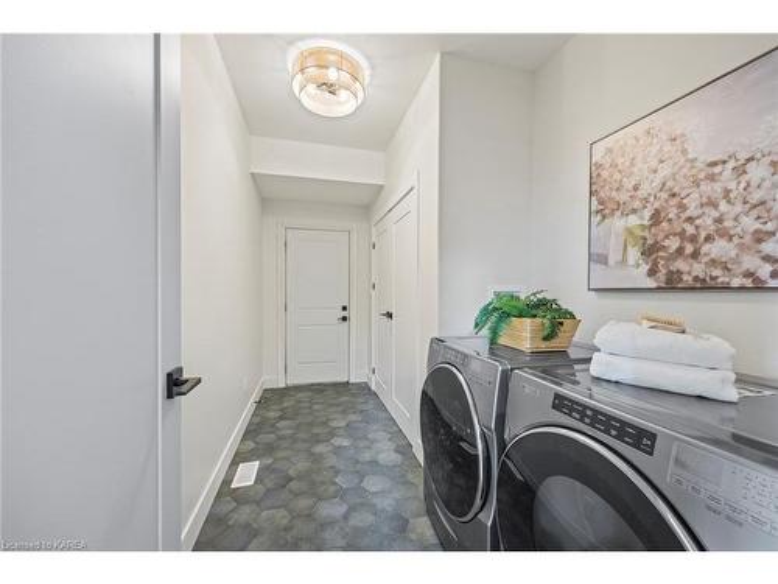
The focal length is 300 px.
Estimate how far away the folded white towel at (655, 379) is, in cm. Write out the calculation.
Edges: (589, 365), (737, 388)
Physical size ≈ 35.8 cm
Size in pixels = sqrt((737 - 589)^2 + (388 - 365)^2) = 150 px
Distance from the camera = focal length * physical size / size in pixels = 300 * 35.8 / 150 = 71.6 cm
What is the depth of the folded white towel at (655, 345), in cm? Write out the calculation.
Edges: (595, 334), (735, 357)
Physical size ≈ 34.9 cm
Size in pixels = sqrt((735 - 595)^2 + (357 - 334)^2) = 142 px
Distance from the camera = focal length * physical size / size in pixels = 300 * 34.9 / 142 = 73.7 cm
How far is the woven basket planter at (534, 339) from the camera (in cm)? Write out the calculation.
Edges: (499, 335), (575, 335)
Physical size ≈ 30.8 cm
Size in pixels = 575 - 499 = 76 px
Distance from the camera = focal length * physical size / size in pixels = 300 * 30.8 / 76 = 121.6 cm
